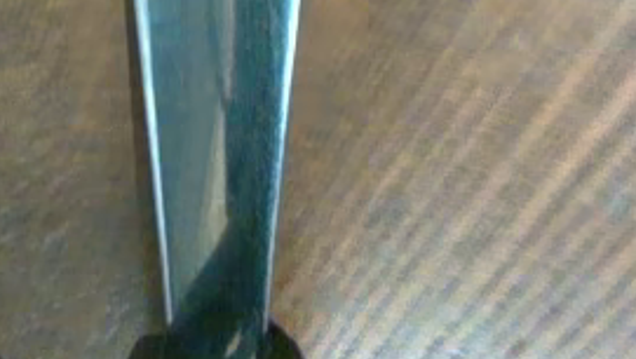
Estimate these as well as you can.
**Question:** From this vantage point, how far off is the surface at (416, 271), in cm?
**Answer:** Close to 9.1 cm.

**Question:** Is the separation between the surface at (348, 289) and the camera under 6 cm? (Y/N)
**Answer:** N.

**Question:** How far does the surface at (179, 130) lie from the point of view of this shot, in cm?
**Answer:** Roughly 8.4 cm.

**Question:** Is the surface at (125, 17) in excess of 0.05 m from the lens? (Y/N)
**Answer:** Y.

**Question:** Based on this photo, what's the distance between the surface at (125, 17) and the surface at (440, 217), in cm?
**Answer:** Looks like 4.1 cm.

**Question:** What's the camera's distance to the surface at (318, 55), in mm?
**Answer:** It's 79 mm away.

